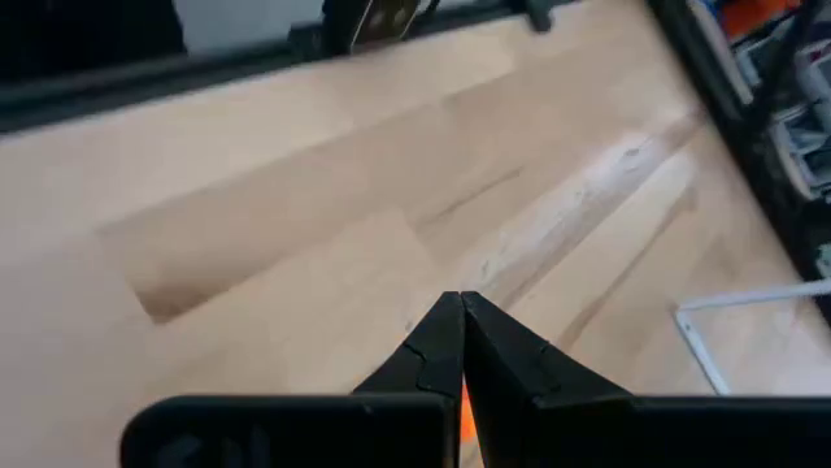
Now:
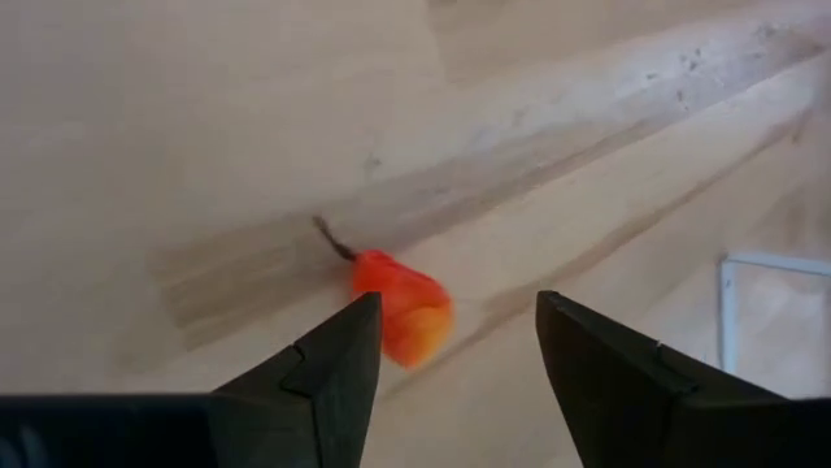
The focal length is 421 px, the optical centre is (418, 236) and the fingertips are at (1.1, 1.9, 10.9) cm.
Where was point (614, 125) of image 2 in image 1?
[547, 251]
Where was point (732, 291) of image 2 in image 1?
[695, 332]
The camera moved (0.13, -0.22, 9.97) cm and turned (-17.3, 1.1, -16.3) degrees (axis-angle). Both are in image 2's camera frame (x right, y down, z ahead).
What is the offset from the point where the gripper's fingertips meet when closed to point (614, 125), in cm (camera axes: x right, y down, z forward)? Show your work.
In image 1: (547, 251)
Lens distortion: small
Without the rotation = (547, 251) rotated by (17.3, -1.1, 16.3) degrees = (550, 159)
Shift in x = 550 − 614 = -64 px
Pixels from centre = 550 − 418 = 132 px
Depth = (focal length × move right − pixels from centre × move ahead) ÷ shift = (421 × 0.13 − 132 × 9.97) ÷ (-64) = (54.73 − 1316.04) ÷ (-64) = -1261.31 ÷ (-64) = 19.7 cm
Right of the camera = (x − centre x) × depth ÷ focal length = (614 − 418) × 19.7 ÷ 421 = 9.2 cm
Down from the camera = (y − centre y) × depth ÷ focal length = (125 − 236) × 19.7 ÷ 421 = -5.2 cm
From the fingertips = (right, down, depth) − fingertips = (9.2, -5.2, 19.7) − (1.1, 1.9, 10.9) = (8.1, -7.1, 8.8) cm
Between the fingers? no
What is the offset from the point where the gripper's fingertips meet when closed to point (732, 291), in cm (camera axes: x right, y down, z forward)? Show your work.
In image 1: (695, 332)
Lens distortion: small
Without the rotation = (695, 332) rotated by (17.3, -1.1, 16.3) degrees = (653, 273)
Shift in x = 653 − 732 = -79 px
Pixels from centre = 653 − 418 = 235 px
Depth = (focal length × move right − pixels from centre × move ahead) ÷ shift = (421 × 0.13 − 235 × 9.97) ÷ (-79) = (54.73 − 2342.95) ÷ (-79) = -2288.22 ÷ (-79) = 29.0 cm
Right of the camera ≈ 22.0 cm
Down from the camera ≈ 3.9 cm
From the fingertips = (right, down, depth) − fingertips = (22.0, 3.9, 29.0) − (1.1, 1.9, 10.9) = (20.9, 2.0, 18.1) cm
Between the fingers? no
